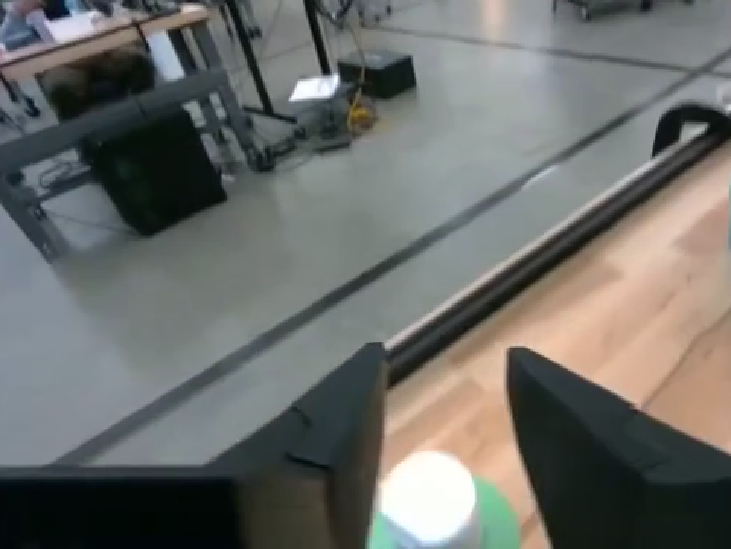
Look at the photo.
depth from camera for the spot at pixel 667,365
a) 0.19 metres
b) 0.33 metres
b) 0.33 metres
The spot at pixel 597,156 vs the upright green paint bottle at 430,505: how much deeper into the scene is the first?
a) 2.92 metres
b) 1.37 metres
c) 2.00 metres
c) 2.00 metres
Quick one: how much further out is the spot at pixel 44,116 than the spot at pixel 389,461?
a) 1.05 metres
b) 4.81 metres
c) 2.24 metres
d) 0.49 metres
c) 2.24 metres
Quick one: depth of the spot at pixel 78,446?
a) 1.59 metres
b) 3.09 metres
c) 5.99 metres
a) 1.59 metres
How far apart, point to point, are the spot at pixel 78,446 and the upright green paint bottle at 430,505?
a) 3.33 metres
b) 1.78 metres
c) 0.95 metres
b) 1.78 metres
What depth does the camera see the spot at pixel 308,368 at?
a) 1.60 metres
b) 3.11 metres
a) 1.60 metres
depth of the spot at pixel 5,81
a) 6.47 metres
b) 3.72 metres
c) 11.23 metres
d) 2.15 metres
d) 2.15 metres
